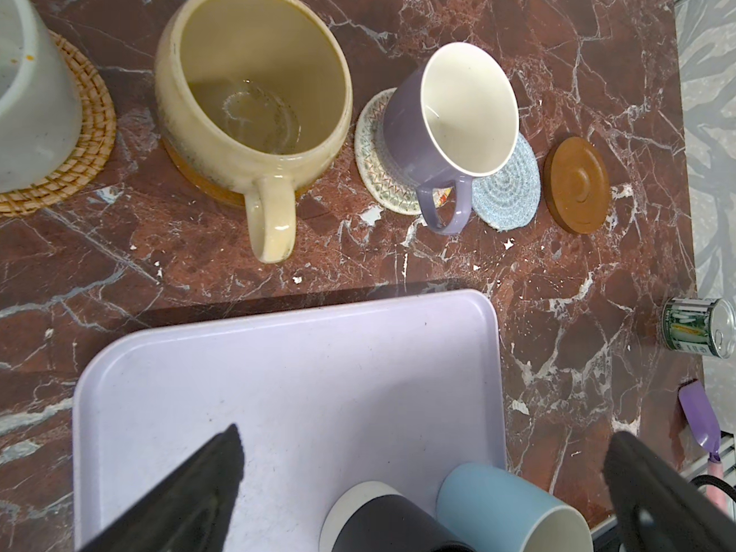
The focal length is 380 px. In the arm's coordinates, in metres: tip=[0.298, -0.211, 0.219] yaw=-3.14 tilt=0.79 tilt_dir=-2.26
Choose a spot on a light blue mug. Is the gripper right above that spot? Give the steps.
Light blue mug: pixel (520, 534)
Spot straight below the gripper: (265, 344)
Error right in the image ≈ 0.143 m
Error up in the image ≈ -0.114 m
Image right, in the arm's axes = (cos(yaw), sin(yaw)) = (cos(-3.14), sin(-3.14)) = (-1.000, -0.002)
Image up, in the arm's axes = (-sin(yaw), cos(yaw)) = (0.002, -1.000)
Move = error right × image right + error up × image up = 0.143 × (-1.000, -0.002) + (-0.114) × (0.002, -1.000) = (-0.143, 0.114) m
Target = tip + move = (0.298, -0.211) + (-0.143, 0.114) = (0.155, -0.097) m
Distance to move = √((-0.143)² + 0.114²) = 0.183 m
Lined up (within 0.02 m)? 0.183 ≥ 0.02, so no
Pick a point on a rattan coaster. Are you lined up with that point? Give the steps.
Rattan coaster: pixel (15, 203)
Spot straight below the gripper: (265, 344)
Error right in the image ≈ -0.130 m
Error up in the image ≈ 0.080 m
Image right, in the arm's axes = (cos(yaw), sin(yaw)) = (cos(-3.14), sin(-3.14)) = (-1.000, -0.002)
Image up, in the arm's axes = (-sin(yaw), cos(yaw)) = (0.002, -1.000)
Move = error right × image right + error up × image up = -0.130 × (-1.000, -0.002) + 0.080 × (0.002, -1.000) = (0.130, -0.080) m
Target = tip + move = (0.298, -0.211) + (0.130, -0.080) = (0.428, -0.291) m
Distance to move = √(0.130² + (-0.080)²) = 0.153 m
Lined up (within 0.02 m)? 0.153 ≥ 0.02, so no
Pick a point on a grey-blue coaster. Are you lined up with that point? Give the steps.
Grey-blue coaster: pixel (508, 191)
Spot straight below the gripper: (265, 344)
Error right in the image ≈ 0.232 m
Error up in the image ≈ 0.129 m
Image right, in the arm's axes = (cos(yaw), sin(yaw)) = (cos(-3.14), sin(-3.14)) = (-1.000, -0.002)
Image up, in the arm's axes = (-sin(yaw), cos(yaw)) = (0.002, -1.000)
Move = error right × image right + error up × image up = 0.232 × (-1.000, -0.002) + 0.129 × (0.002, -1.000) = (-0.232, -0.129) m
Target = tip + move = (0.298, -0.211) + (-0.232, -0.129) = (0.066, -0.340) m
Distance to move = √((-0.232)² + (-0.129)²) = 0.265 m
Lined up (within 0.02 m)? 0.265 ≥ 0.02, so no
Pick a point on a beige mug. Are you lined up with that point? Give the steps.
Beige mug: pixel (254, 96)
Spot straight below the gripper: (265, 344)
Error right in the image ≈ -0.016 m
Error up in the image ≈ 0.162 m
Image right, in the arm's axes = (cos(yaw), sin(yaw)) = (cos(-3.14), sin(-3.14)) = (-1.000, -0.002)
Image up, in the arm's axes = (-sin(yaw), cos(yaw)) = (0.002, -1.000)
Move = error right × image right + error up × image up = -0.016 × (-1.000, -0.002) + 0.162 × (0.002, -1.000) = (0.016, -0.162) m
Target = tip + move = (0.298, -0.211) + (0.016, -0.162) = (0.314, -0.373) m
Distance to move = √(0.016² + (-0.162)²) = 0.163 m
Lined up (within 0.02 m)? 0.163 ≥ 0.02, so no
